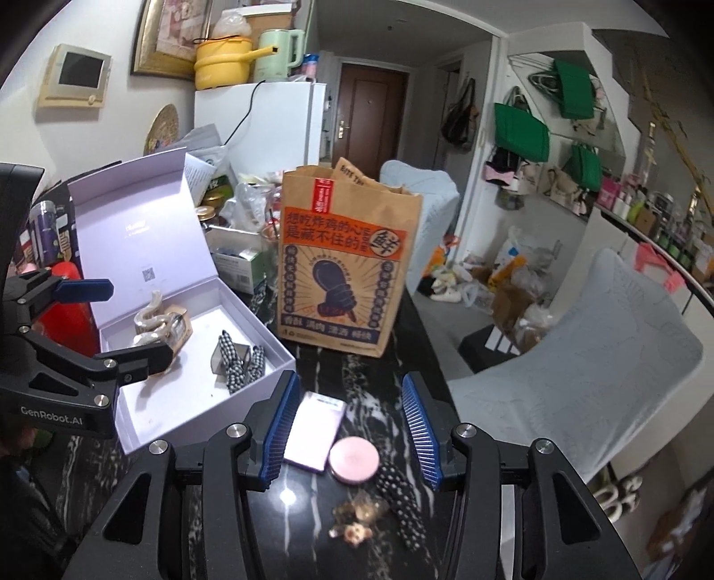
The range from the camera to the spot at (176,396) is 288 millimeters.
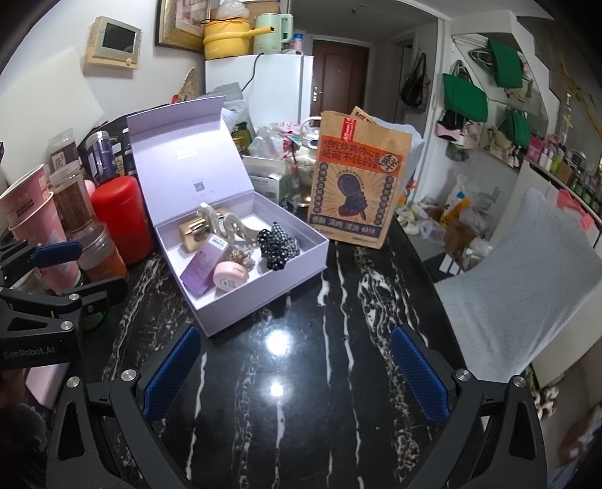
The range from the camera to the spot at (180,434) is 178 millimeters.
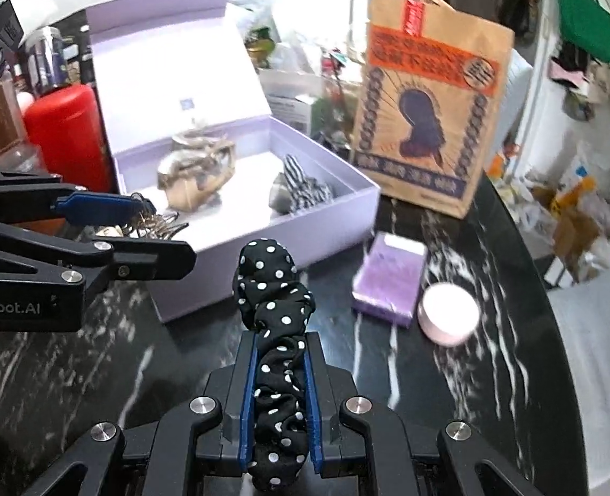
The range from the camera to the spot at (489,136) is 300 millimeters.
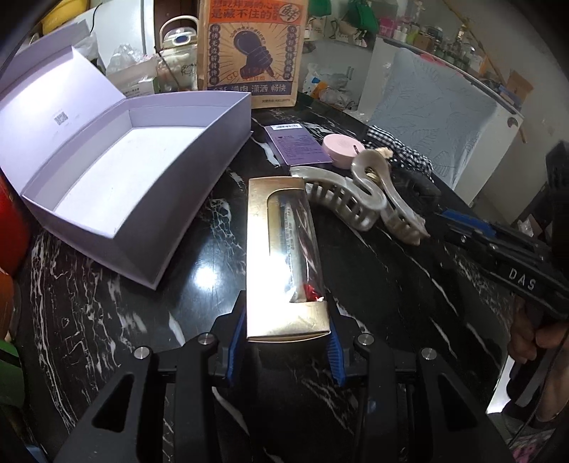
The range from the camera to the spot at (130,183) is 189 millimeters.
